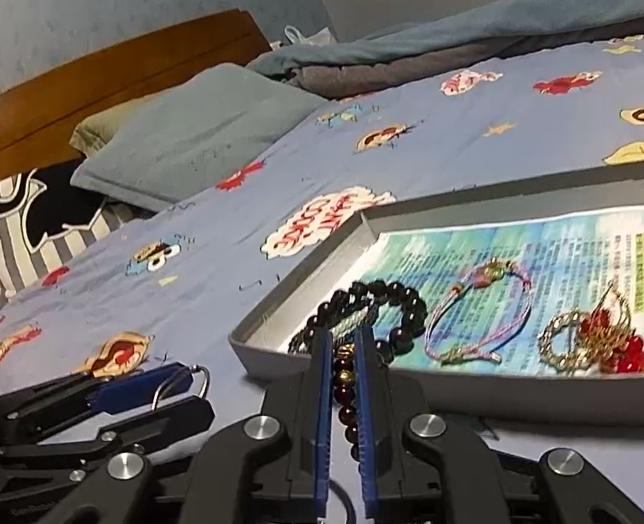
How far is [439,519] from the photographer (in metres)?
0.066

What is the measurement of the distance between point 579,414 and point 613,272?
0.113 m

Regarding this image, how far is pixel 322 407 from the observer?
0.296 ft

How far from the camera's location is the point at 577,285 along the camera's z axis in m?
0.228

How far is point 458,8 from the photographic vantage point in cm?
194.3

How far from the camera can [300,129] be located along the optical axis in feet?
3.412

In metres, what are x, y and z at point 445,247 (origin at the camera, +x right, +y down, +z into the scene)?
(0.100, -0.012, 0.344)

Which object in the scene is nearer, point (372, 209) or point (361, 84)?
point (372, 209)

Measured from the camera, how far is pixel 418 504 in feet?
0.221

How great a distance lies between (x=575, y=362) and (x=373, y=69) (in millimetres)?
1186

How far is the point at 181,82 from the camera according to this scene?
1478 mm

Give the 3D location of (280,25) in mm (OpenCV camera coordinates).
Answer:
(-221, -1200, 2001)

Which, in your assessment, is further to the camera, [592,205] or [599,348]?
[592,205]

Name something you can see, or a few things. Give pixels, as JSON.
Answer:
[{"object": "black hair tie", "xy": [338, 517]}]

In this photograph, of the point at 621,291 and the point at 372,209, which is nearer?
the point at 621,291

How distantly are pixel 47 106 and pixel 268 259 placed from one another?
1.143 m

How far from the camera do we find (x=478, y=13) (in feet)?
3.244

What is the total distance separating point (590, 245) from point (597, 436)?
0.486 feet
